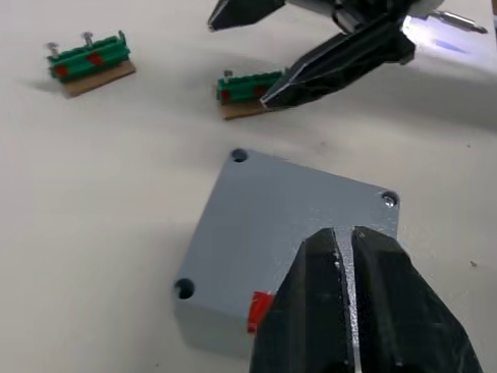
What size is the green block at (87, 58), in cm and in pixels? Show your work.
Physical size ≈ 4.7 cm
Edge pixels: (49, 72), (126, 45)
Apparent size = √((126 − 49)² + (72 − 45)²) = 82 px
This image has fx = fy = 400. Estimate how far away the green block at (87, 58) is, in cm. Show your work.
Depth = focal length × physical size ÷ apparent size = 400 × 4.7 ÷ 82 = 22.9 cm
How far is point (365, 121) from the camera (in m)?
0.28
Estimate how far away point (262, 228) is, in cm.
15.4
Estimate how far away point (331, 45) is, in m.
0.20
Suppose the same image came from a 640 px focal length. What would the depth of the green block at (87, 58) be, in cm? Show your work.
Depth = focal length × physical size ÷ apparent size = 640 × 4.7 ÷ 82 = 36.7 cm
